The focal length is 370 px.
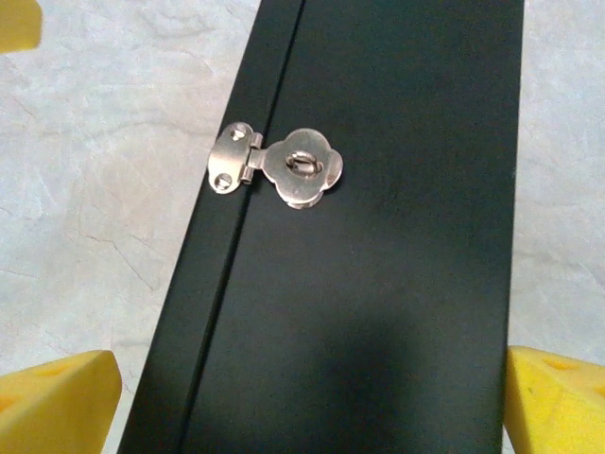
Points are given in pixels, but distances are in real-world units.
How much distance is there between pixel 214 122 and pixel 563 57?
0.298 meters

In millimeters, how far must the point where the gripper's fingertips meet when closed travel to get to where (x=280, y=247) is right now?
31

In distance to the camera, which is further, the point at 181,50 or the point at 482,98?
the point at 181,50

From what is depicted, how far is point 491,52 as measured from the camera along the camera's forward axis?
11.2 centimetres

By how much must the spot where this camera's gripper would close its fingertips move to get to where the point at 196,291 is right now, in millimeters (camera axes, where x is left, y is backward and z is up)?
(27, -2, 19)

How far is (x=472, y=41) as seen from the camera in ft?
0.374

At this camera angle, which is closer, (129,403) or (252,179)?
(252,179)

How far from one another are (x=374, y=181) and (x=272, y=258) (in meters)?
0.035

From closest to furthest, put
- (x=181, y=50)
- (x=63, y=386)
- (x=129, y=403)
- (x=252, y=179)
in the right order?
(x=63, y=386) < (x=252, y=179) < (x=129, y=403) < (x=181, y=50)

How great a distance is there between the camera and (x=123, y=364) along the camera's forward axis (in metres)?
0.278

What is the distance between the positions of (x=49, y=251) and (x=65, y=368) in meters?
0.293

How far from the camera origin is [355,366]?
0.086m

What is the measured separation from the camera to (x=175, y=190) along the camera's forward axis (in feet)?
1.050

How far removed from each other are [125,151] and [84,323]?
0.155 m

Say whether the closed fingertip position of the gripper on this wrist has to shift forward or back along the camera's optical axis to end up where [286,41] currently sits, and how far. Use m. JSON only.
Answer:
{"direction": "forward", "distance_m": 0.030}

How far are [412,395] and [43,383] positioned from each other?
7.7cm

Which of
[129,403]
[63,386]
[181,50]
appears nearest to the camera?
[63,386]

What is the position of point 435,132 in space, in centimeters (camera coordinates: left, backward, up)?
(-3.9, -10.4, 2.7)

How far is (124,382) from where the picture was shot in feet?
0.898

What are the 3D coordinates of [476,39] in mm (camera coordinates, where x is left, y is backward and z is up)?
(-56, -114, 59)

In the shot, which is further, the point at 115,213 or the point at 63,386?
the point at 115,213

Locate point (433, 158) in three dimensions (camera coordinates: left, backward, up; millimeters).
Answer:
(-37, -101, 19)

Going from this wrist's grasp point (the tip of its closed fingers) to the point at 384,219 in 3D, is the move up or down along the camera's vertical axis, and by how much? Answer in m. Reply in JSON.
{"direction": "up", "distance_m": 0.037}

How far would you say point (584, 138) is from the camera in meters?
0.276

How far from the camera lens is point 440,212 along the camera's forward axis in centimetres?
9.6

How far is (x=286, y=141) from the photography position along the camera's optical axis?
103mm

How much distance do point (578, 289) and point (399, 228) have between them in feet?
0.726
